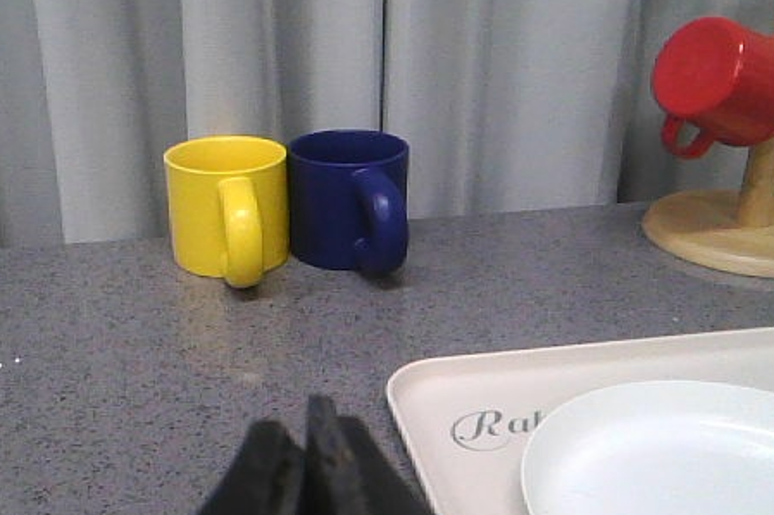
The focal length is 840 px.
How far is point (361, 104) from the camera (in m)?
0.650
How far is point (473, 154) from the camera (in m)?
0.692
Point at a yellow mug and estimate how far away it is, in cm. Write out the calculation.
Location: (224, 181)
Edge pixels: (170, 214), (287, 209)
Span in the image = √((287 − 170)² + (214 − 209)²) = 117 px
Physical span ≈ 8.4 cm
Distance from the camera = focal length × physical span ÷ span in the image = 840 × 8.4 ÷ 117 = 60.3 cm
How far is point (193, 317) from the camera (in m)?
0.552
